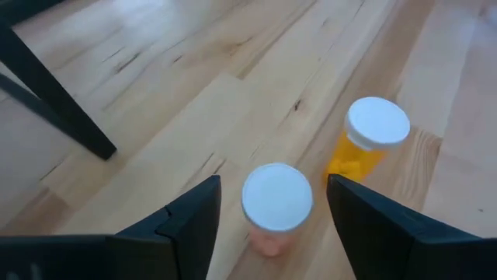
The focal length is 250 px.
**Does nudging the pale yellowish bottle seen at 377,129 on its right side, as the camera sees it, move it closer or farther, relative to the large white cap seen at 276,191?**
closer

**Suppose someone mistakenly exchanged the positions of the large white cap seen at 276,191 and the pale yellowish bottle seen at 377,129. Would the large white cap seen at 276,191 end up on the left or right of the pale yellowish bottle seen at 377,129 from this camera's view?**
right

